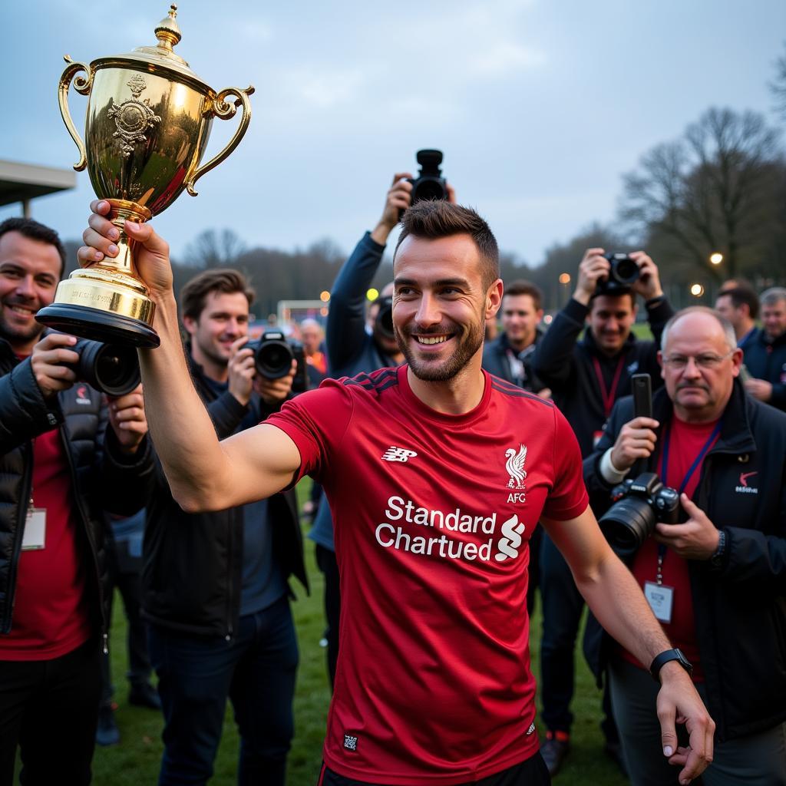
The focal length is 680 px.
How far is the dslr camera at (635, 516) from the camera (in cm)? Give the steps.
Opposite edges: (608, 543), (676, 491)
True size ≈ 30.7 cm
Size in pixels = √((676 − 608)² + (543 − 491)²) = 86 px
Distance = focal length × true size ÷ size in pixels = 680 × 30.7 ÷ 86 = 242.7 cm
